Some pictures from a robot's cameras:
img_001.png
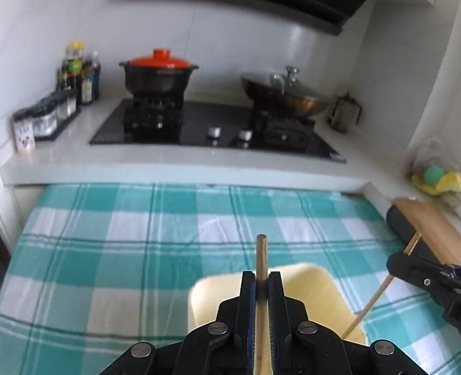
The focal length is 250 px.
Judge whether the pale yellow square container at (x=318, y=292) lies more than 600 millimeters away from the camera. No
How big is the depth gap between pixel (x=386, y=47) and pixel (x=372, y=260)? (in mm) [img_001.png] 341 millimeters
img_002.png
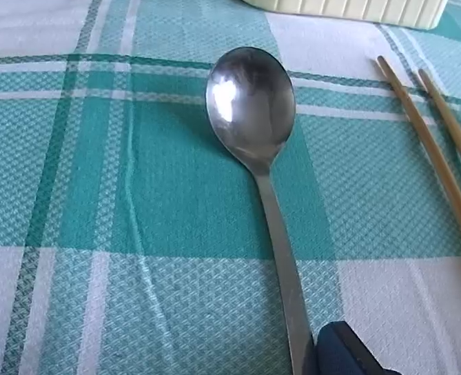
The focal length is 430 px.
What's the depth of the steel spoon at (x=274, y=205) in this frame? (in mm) 146 millimeters
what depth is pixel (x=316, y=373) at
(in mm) 111 millimeters
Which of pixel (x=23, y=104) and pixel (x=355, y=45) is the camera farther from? Pixel (x=355, y=45)
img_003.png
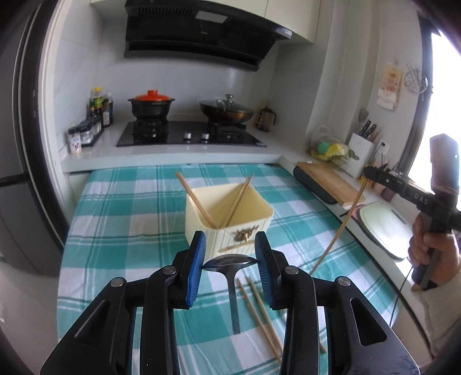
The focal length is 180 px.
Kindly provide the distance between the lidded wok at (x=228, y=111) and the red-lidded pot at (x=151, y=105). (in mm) 376 millimeters
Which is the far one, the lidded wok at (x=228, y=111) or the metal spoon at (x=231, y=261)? The lidded wok
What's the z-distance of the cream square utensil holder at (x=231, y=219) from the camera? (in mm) 413 millimeters
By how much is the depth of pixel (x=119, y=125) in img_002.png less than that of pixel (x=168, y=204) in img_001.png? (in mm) 346 millimeters
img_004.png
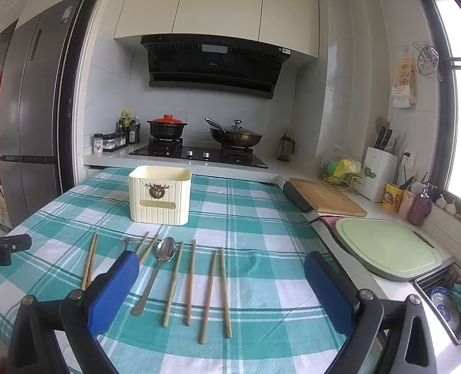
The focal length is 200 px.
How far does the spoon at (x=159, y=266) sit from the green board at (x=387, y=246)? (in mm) 543 millimeters
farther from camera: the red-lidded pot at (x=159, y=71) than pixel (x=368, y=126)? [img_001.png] No
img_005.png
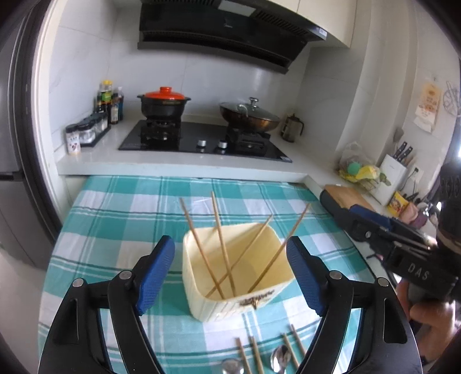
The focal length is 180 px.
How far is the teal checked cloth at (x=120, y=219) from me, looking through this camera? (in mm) 398 millimeters
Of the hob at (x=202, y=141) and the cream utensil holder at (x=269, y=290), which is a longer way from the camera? The hob
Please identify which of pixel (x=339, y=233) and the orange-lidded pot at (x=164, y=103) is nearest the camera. Pixel (x=339, y=233)
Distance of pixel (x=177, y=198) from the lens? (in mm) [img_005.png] 521 millimeters
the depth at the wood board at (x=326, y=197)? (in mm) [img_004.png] 667 millimeters
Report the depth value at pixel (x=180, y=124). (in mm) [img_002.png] 164 millimeters
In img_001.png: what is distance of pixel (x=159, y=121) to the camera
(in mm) 694 millimeters
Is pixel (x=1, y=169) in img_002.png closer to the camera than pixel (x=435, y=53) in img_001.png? Yes
